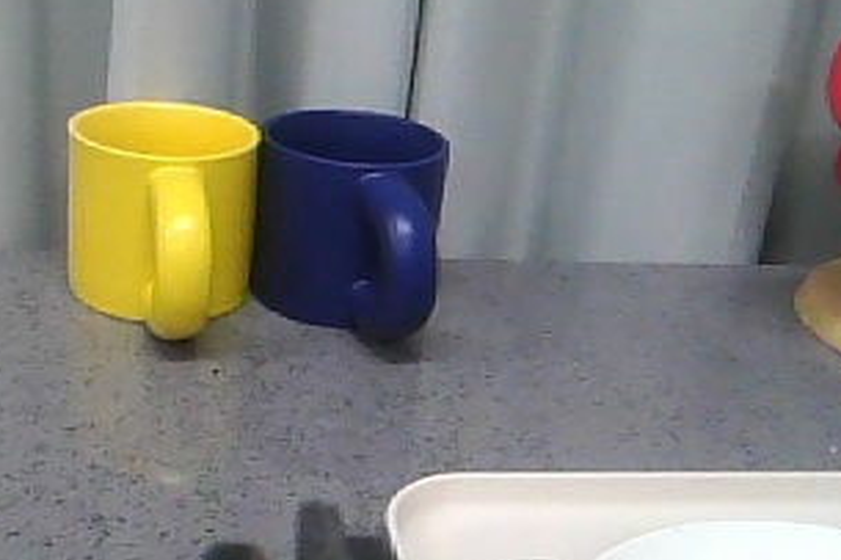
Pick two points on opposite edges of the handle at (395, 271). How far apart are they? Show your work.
True size ~ 6.9 cm
Endpoints: (390, 338), (402, 181)
Size in the image = sqrt((402 - 390)**2 + (338 - 181)**2) = 157 px
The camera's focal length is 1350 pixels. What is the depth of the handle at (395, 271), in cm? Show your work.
Depth = focal length * true size / size in the image = 1350 * 6.9 / 157 = 59.3 cm
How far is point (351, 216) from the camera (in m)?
0.598
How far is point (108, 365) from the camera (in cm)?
58.0
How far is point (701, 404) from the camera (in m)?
0.581
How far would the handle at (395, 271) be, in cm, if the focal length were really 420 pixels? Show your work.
Depth = focal length * true size / size in the image = 420 * 6.9 / 157 = 18.5 cm
